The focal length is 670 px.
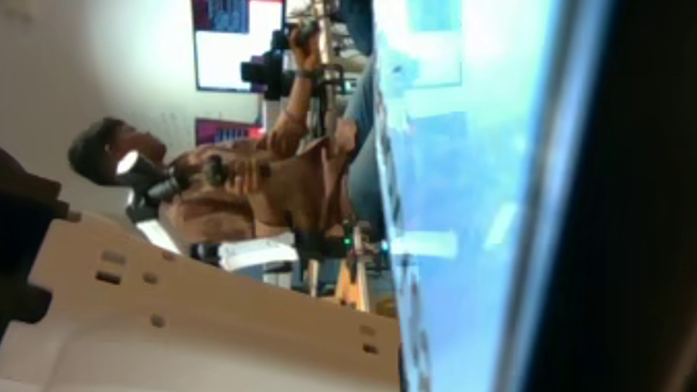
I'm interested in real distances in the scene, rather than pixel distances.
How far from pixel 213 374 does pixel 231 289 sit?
3.3 cm

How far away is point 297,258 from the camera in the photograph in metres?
1.880

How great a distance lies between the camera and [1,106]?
3904mm

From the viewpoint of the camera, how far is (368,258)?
176.8 cm

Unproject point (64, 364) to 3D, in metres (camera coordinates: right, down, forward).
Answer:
(-0.090, 0.055, 0.229)

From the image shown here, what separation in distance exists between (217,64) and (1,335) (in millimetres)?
2753

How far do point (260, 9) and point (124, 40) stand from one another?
1.321 metres

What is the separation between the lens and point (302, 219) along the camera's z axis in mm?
1887

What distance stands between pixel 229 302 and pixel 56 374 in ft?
0.197

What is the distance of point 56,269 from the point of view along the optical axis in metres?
0.234

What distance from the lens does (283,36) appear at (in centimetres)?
278.0

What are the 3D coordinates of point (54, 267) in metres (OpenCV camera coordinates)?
(-0.095, 0.024, 0.234)

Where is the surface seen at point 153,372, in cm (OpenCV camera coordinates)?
(-6.6, 6.1, 24.0)

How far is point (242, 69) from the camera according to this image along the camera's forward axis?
2.773m

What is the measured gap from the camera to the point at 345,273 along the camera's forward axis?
1.853 meters

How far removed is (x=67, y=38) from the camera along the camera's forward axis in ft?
12.466
